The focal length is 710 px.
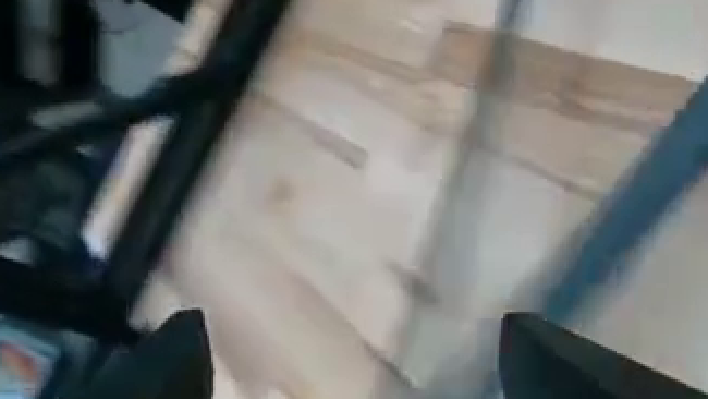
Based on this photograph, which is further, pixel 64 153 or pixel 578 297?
pixel 64 153

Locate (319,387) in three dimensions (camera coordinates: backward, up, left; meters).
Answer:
(-0.392, -0.105, 0.020)

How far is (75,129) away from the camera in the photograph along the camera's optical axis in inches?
20.39

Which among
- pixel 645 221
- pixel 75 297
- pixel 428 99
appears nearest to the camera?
pixel 645 221

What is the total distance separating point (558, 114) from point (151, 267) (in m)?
0.39

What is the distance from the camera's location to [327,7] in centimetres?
52.6

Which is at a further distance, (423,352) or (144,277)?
(144,277)

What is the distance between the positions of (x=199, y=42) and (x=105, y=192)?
183 mm

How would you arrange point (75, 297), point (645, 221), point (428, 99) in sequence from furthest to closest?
1. point (75, 297)
2. point (428, 99)
3. point (645, 221)

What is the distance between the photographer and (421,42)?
0.43 meters

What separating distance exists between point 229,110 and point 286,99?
7.6cm

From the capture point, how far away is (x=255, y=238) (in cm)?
49.2

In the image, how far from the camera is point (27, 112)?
10.06 inches

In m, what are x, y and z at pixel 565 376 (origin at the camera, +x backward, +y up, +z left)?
(-0.089, -0.022, -0.026)

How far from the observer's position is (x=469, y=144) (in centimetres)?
37.3

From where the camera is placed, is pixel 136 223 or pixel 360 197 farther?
pixel 136 223

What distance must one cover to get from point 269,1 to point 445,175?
0.27 m

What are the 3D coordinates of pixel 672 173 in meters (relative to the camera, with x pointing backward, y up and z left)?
(-0.287, 0.010, -0.124)

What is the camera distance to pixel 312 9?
0.54m

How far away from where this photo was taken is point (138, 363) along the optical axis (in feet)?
0.26

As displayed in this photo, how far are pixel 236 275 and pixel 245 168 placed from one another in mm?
88

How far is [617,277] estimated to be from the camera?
0.953 ft

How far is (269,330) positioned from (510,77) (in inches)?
8.31
